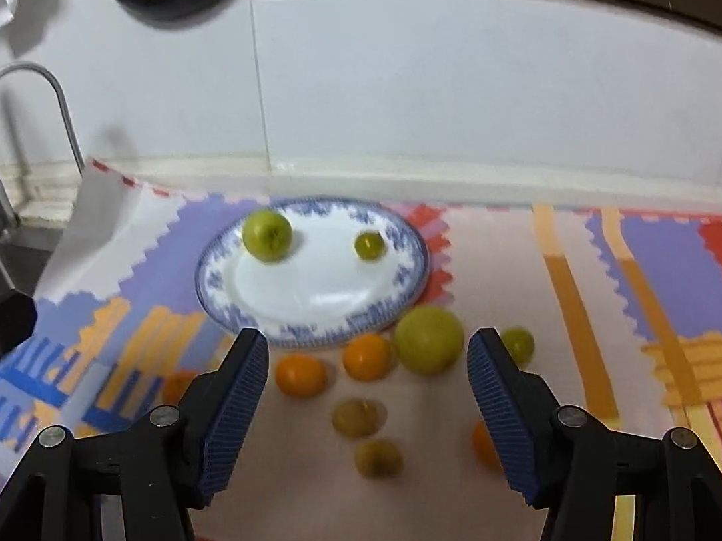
which is smaller irl, the big green apple at pixel (428, 339) or the orange at pixel (365, 357)
Answer:
orange
How must the small green fruit at pixel (370, 246) translate in the camera frame (left/right, up/down, forward/back) to arrive where the blue-rimmed plate at pixel (228, 299) is? Answer in m.
Answer:
0.124 to the left / 0.045 down / 0.045 back
To reach the larger green apple at pixel (267, 235), which vertical direction in the picture must the big green apple at pixel (428, 339) travel?
Answer:
up
